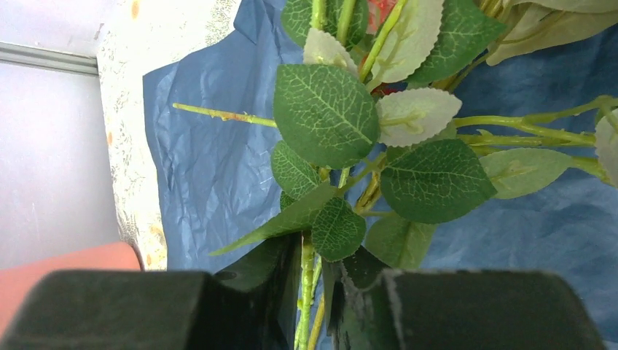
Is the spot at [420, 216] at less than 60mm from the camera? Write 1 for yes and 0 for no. 0
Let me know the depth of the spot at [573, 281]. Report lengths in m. 0.140m.
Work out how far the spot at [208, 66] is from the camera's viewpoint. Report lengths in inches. 13.1in.
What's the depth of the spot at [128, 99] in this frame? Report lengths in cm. 53.4cm.
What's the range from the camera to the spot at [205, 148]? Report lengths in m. 0.348m.
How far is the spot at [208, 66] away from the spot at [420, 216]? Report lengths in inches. 11.8in.
